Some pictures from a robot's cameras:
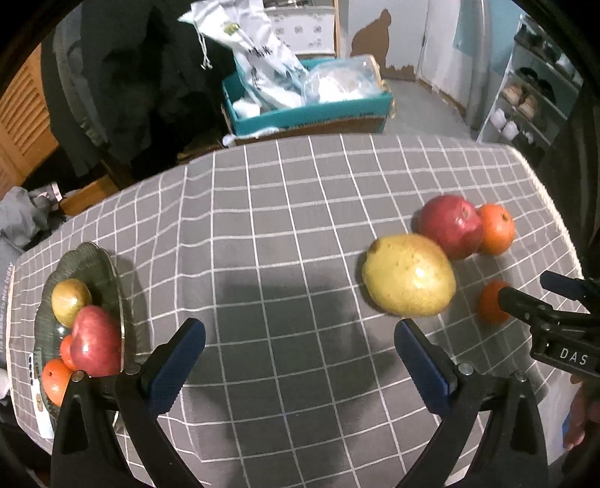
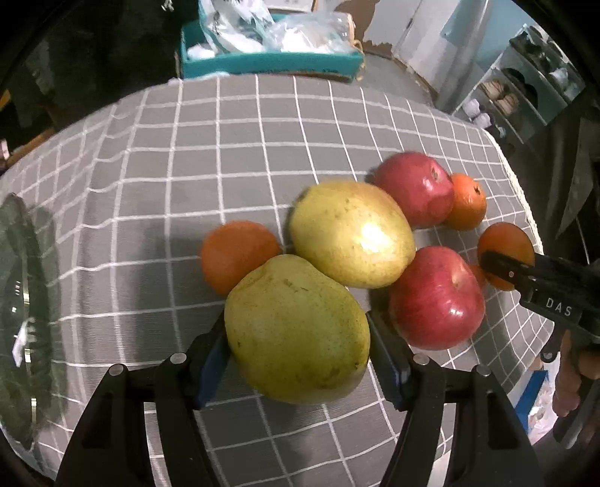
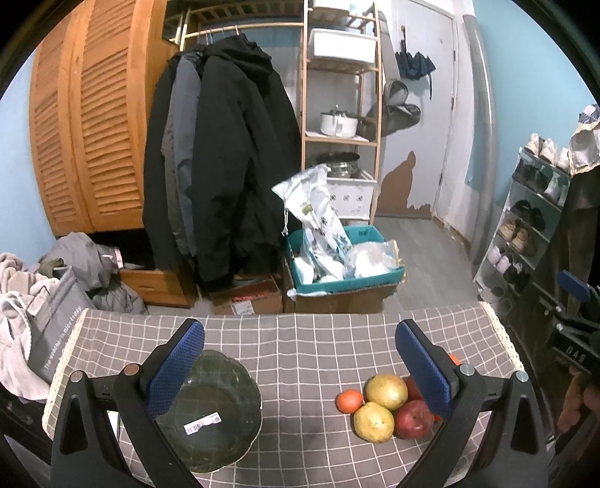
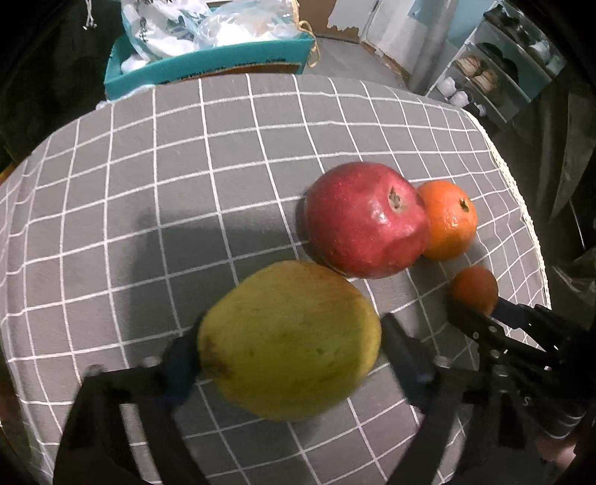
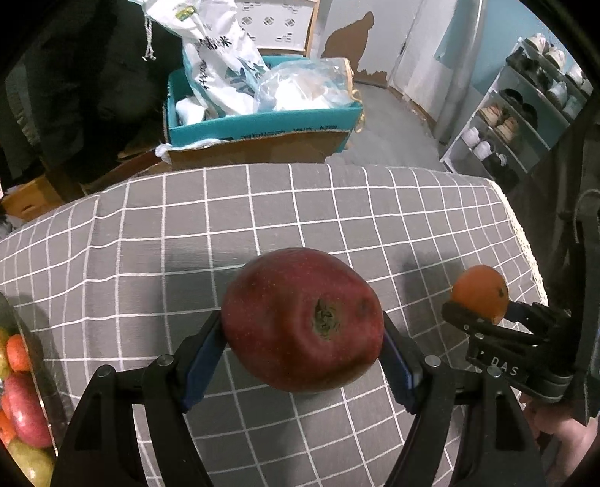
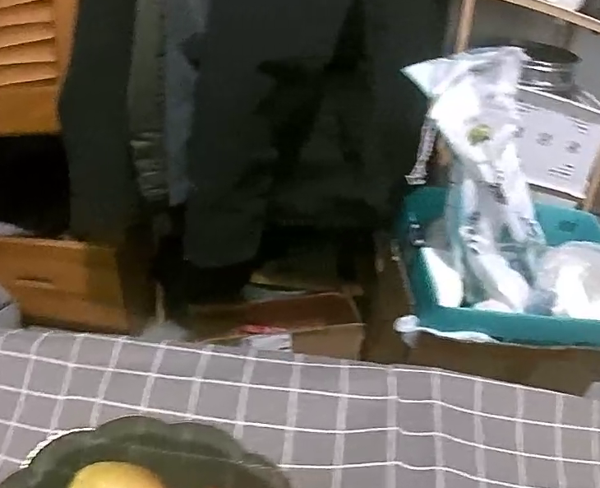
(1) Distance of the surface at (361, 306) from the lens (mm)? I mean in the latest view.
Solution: 876 mm
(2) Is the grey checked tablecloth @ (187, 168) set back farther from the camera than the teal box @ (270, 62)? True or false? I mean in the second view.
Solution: false
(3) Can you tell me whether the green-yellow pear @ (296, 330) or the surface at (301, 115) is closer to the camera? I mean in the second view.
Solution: the green-yellow pear @ (296, 330)
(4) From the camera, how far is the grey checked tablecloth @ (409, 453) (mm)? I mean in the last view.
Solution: 355 mm
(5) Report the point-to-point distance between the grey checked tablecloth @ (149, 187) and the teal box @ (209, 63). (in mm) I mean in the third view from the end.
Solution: 264 mm
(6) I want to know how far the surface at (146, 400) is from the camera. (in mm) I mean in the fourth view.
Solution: 49 mm
